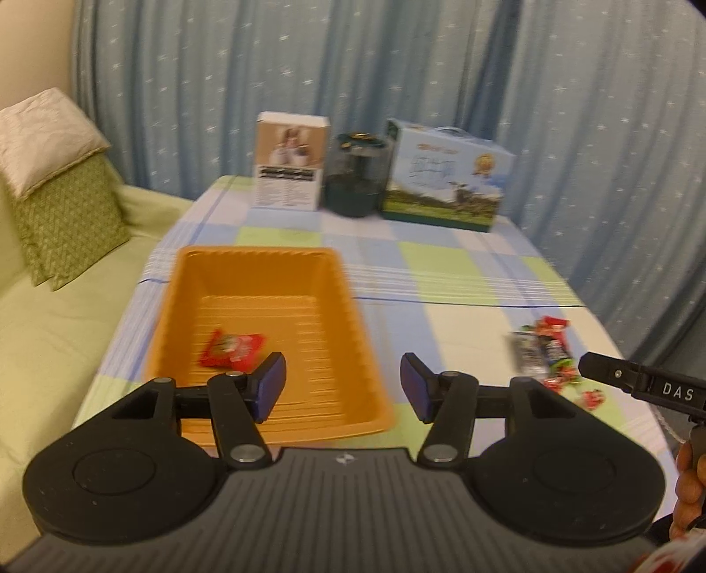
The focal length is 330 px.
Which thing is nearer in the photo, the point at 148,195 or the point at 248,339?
the point at 248,339

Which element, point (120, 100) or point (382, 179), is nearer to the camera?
point (382, 179)

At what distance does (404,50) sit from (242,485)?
1.00 meters

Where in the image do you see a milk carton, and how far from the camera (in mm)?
(446, 176), 655 mm

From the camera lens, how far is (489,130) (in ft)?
2.58

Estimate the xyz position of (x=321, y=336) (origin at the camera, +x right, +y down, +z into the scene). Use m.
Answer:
(-0.030, 0.071, 0.408)

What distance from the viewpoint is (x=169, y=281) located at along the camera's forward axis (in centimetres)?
34.2

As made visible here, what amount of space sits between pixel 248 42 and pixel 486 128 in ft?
2.46

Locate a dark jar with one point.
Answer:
(358, 176)

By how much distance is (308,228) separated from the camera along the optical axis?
2.023 ft

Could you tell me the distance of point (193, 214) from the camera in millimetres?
596

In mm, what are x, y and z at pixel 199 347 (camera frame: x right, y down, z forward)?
(-171, 80, 356)

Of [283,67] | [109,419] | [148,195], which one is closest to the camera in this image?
[109,419]

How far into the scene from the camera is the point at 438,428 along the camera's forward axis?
0.07 m

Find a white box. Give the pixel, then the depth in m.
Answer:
[291,161], 0.610 m

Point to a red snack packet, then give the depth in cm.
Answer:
(232,351), 32.2 cm

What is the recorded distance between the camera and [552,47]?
0.59 m

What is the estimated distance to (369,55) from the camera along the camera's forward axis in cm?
74.7

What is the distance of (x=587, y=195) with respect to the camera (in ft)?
2.58

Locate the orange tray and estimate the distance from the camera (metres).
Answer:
(265, 260), 0.426 metres

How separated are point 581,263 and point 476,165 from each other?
0.65 metres

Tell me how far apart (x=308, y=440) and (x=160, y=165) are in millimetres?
1234
